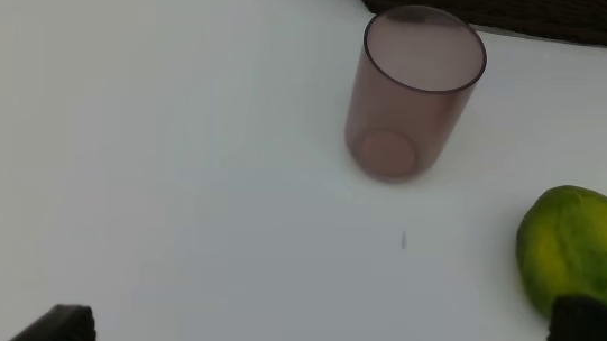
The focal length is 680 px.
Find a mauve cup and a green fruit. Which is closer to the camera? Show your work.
Mauve cup: at (423, 61), depth ~ 40.6 cm
Green fruit: at (575, 237), depth ~ 36.3 cm
Depths: 36.3 < 40.6
Closer to the camera: green fruit
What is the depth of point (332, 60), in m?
0.495
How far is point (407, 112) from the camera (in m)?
0.368
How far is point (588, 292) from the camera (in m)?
0.354
